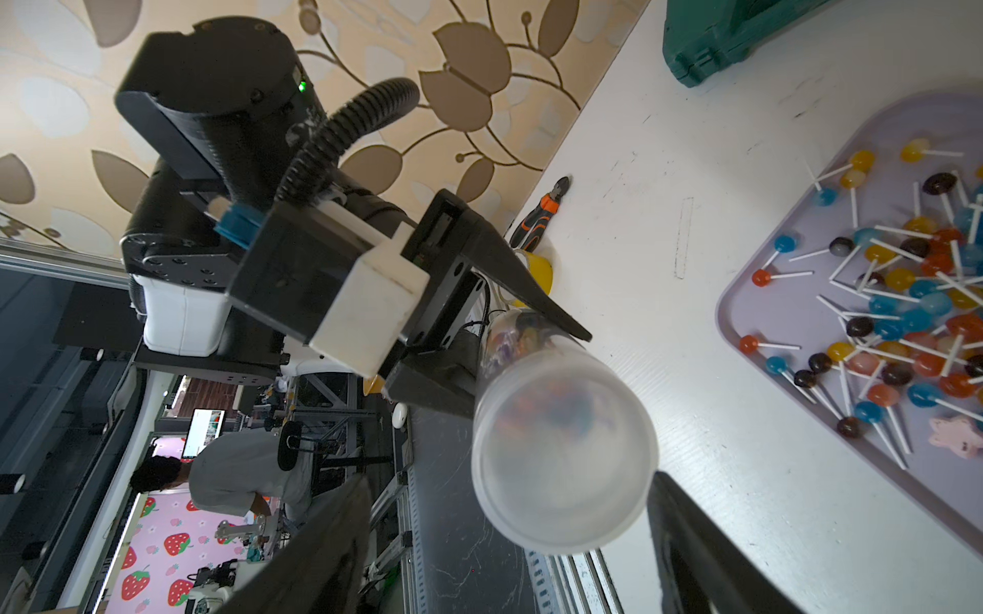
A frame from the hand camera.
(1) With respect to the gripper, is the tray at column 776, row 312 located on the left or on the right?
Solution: For the tray at column 776, row 312, it's right.
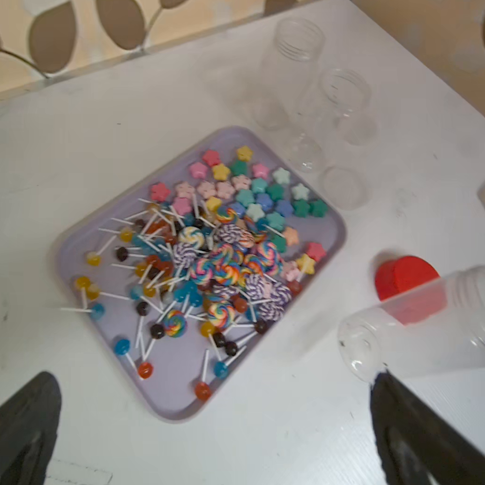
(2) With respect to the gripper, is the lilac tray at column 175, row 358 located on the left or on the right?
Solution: For the lilac tray, it's left.
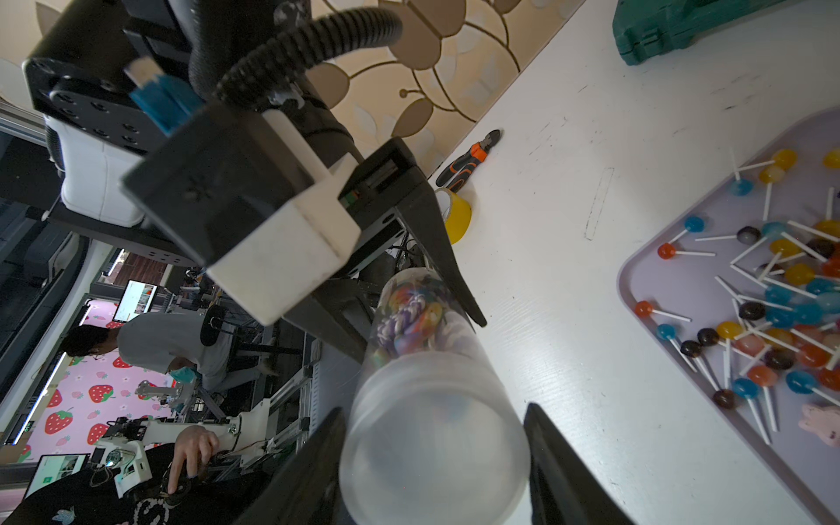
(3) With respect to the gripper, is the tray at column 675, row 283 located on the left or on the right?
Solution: For the tray, it's right.
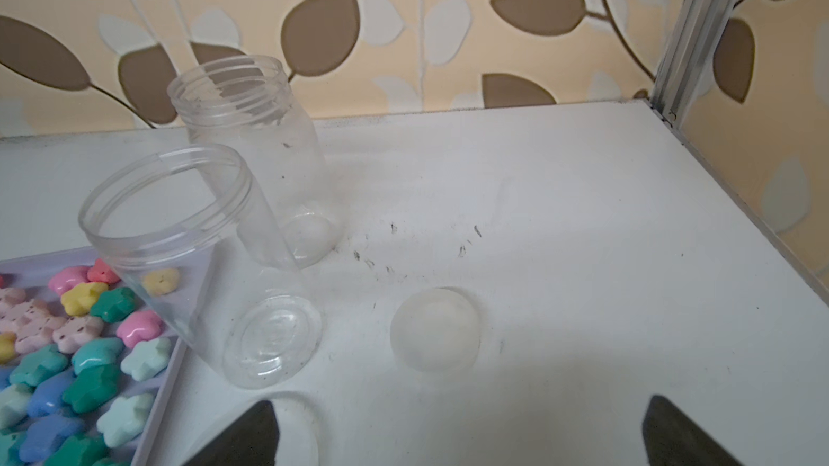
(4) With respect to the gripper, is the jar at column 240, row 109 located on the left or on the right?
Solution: For the jar at column 240, row 109, it's left.
